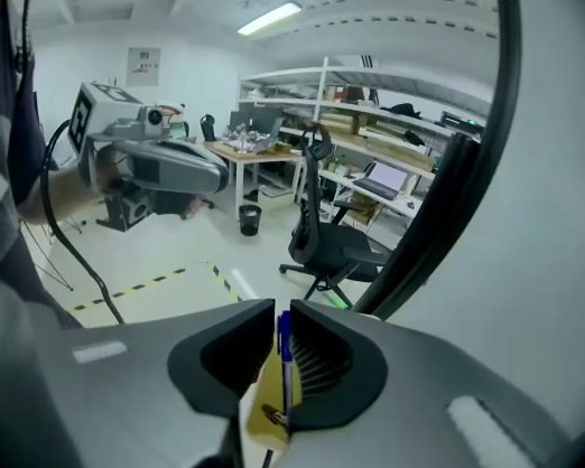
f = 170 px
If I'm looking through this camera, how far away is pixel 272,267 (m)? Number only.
1.44
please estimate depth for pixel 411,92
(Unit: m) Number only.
1.32
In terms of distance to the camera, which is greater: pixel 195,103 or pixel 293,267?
pixel 195,103
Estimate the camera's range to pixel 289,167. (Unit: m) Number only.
2.45
